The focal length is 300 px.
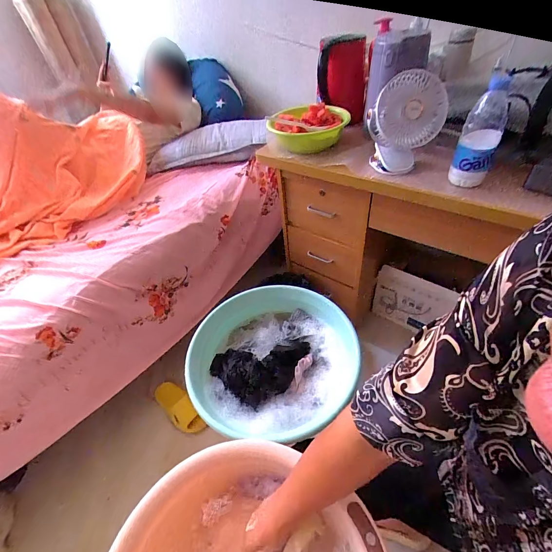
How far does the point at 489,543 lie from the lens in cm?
31.7

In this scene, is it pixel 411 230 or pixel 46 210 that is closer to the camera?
pixel 411 230

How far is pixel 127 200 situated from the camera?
3.868 ft

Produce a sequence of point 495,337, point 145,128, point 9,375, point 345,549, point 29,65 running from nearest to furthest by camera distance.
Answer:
point 495,337 → point 345,549 → point 9,375 → point 145,128 → point 29,65

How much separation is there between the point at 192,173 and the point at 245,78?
62.6 centimetres

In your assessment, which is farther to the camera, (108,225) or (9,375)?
(108,225)

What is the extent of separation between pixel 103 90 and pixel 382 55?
1.384 meters

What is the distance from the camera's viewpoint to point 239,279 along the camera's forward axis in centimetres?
128.6

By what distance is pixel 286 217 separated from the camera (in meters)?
1.147

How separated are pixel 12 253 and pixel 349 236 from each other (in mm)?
1143

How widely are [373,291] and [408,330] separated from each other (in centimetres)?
23.7

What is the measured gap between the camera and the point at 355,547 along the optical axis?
0.399 meters

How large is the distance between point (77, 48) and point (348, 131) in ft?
6.229

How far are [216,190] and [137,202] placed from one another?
0.316 metres

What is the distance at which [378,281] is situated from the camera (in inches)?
48.80

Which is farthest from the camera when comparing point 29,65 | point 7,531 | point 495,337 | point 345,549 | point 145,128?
point 29,65

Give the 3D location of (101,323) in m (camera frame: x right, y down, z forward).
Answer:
(-0.509, 0.138, 0.873)

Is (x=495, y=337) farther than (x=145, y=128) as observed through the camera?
No

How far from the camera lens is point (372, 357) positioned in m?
1.204

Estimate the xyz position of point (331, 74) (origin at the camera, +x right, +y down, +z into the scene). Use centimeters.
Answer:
(23.6, -86.1, 128.3)

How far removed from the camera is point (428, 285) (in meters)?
1.124

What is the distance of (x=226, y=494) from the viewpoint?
485 millimetres

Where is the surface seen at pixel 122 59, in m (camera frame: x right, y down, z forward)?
(-0.931, -1.312, 1.819)
